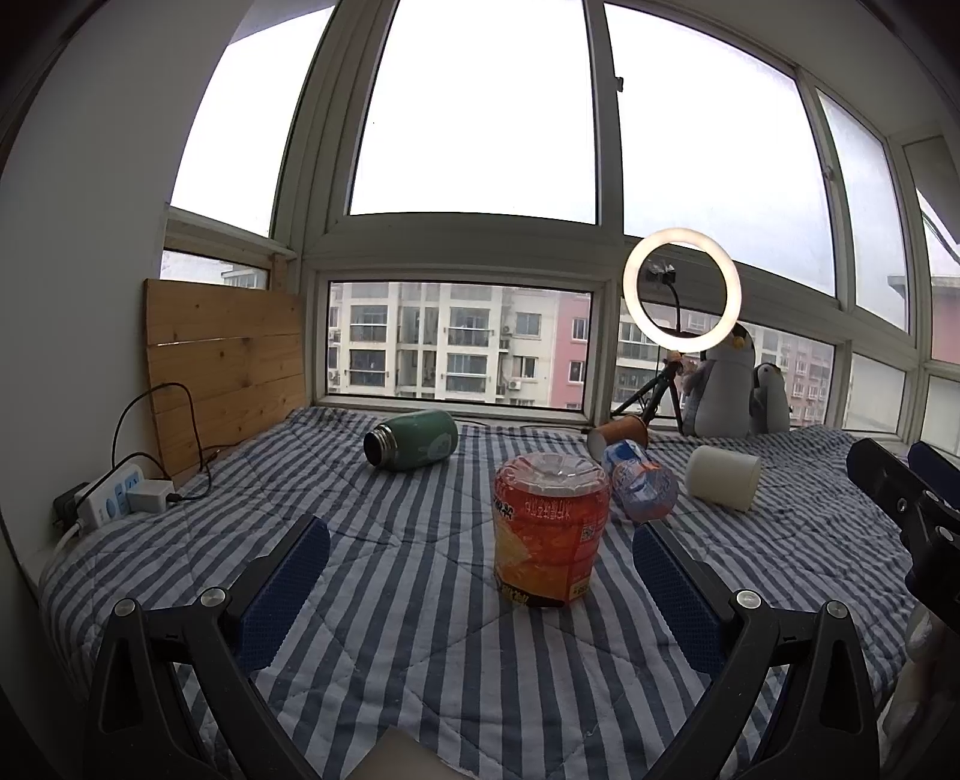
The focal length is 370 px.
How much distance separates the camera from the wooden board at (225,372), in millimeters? About 519mm
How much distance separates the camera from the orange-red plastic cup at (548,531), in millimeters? About 229mm
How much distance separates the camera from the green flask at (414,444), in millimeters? About 482mm
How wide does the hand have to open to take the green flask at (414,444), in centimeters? About 7.6cm
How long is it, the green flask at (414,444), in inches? About 5.4in
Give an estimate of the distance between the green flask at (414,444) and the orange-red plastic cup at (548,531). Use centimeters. About 28.7cm
